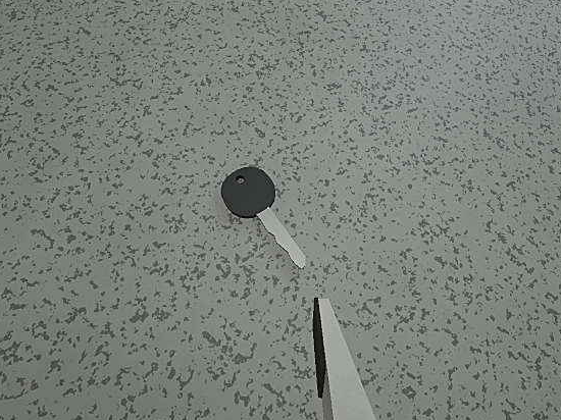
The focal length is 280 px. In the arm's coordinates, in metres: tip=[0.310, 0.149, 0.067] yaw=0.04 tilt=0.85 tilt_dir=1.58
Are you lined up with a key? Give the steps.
Key: pixel (258, 205)
Where the gripper would land if it went straight down: (177, 312)
Error right in the image ≈ 0.031 m
Error up in the image ≈ 0.046 m
Image right, in the arm's axes = (cos(yaw), sin(yaw)) = (cos(0.04), sin(0.04)) = (0.999, 0.040)
Image up, in the arm's axes = (-sin(yaw), cos(yaw)) = (-0.040, 0.999)
Move = error right × image right + error up × image up = 0.031 × (0.999, 0.040) + 0.046 × (-0.040, 0.999) = (0.029, 0.047) m
Target = tip + move = (0.310, 0.149) + (0.029, 0.047) = (0.339, 0.196) m
Distance to move = √(0.029² + 0.047²) = 0.055 m
Lined up (within 0.02 m)? 0.055 ≥ 0.02, so no
